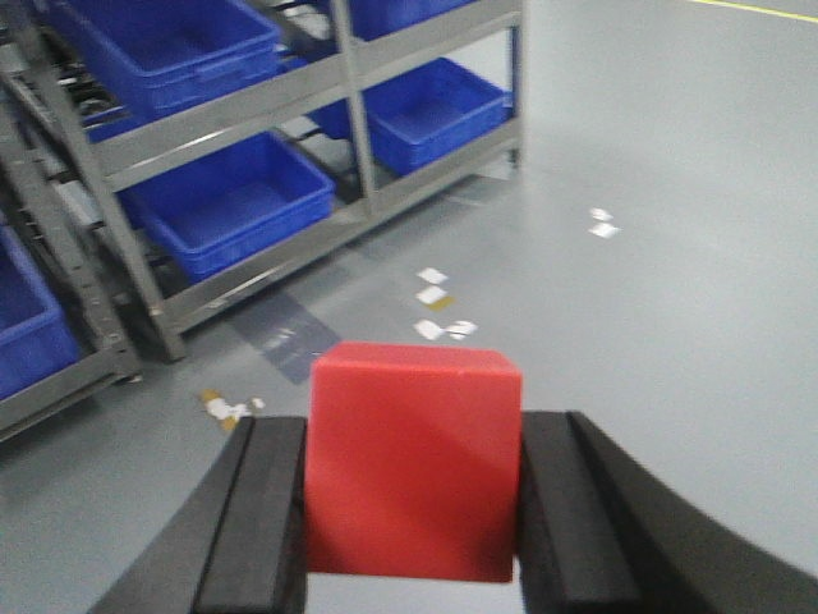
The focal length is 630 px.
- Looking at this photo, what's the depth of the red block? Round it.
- roughly 10cm
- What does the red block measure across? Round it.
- roughly 3cm
